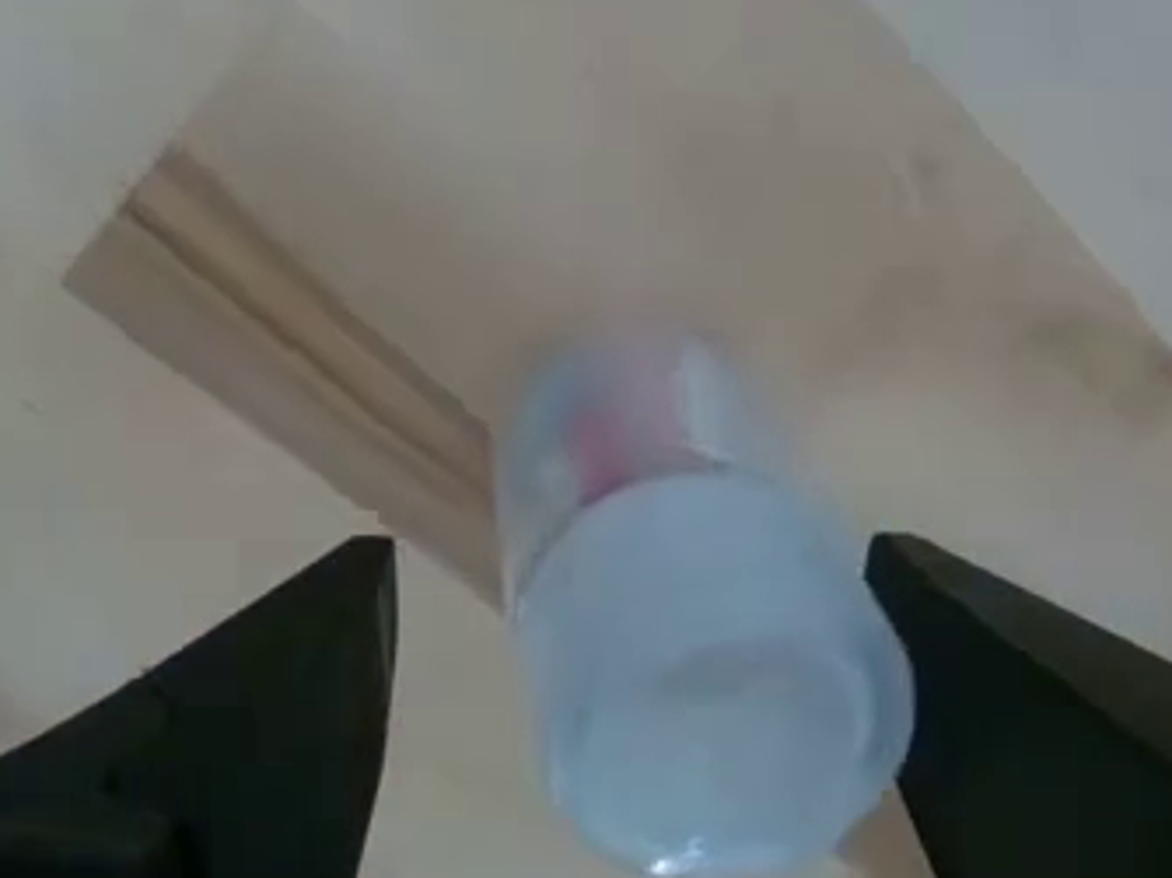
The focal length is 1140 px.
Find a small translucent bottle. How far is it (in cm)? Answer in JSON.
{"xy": [694, 645], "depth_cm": 8.0}
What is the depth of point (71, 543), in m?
0.145
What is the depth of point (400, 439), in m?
0.144
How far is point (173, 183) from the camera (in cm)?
13.0
